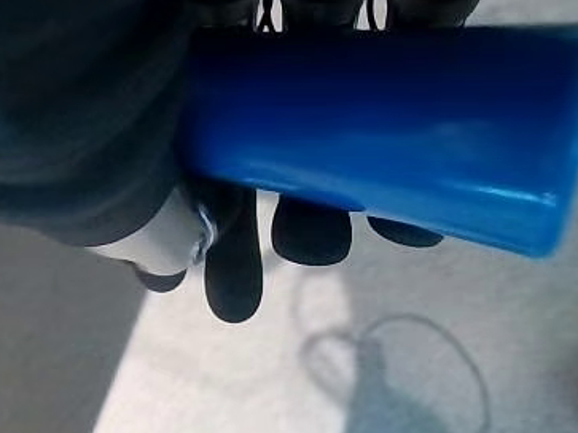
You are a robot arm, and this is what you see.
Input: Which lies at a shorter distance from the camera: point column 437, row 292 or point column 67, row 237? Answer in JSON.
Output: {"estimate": "point column 67, row 237"}
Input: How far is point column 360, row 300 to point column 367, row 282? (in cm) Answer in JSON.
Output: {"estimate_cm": 1.7}
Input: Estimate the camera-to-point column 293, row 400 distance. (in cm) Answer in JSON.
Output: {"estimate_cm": 43.0}
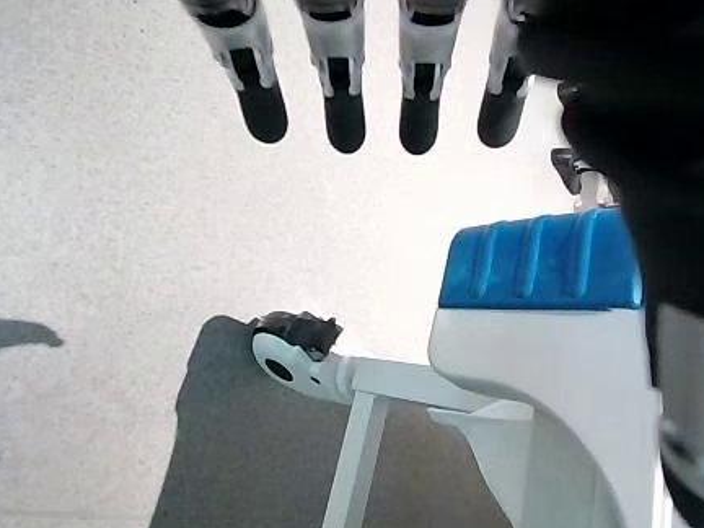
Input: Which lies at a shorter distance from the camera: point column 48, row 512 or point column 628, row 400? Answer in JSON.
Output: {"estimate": "point column 628, row 400"}
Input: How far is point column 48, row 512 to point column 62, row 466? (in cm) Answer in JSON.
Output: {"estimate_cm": 3.9}
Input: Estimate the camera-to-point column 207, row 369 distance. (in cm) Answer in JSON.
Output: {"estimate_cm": 57.3}
